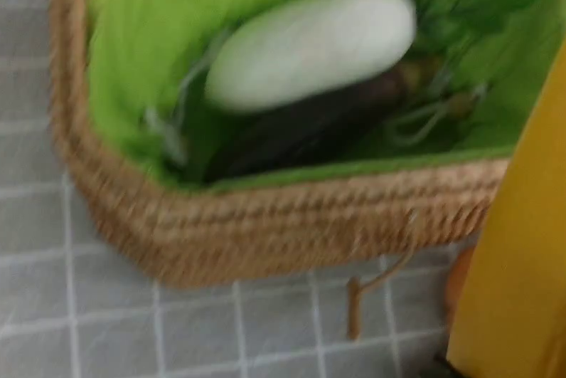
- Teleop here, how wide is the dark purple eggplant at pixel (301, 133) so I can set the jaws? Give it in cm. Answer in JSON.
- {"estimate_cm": 4}
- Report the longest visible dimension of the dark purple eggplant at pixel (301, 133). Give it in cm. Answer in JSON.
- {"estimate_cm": 14}
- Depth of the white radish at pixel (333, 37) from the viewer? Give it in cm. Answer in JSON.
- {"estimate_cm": 37}
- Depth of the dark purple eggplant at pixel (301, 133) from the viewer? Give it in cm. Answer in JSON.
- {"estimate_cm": 37}
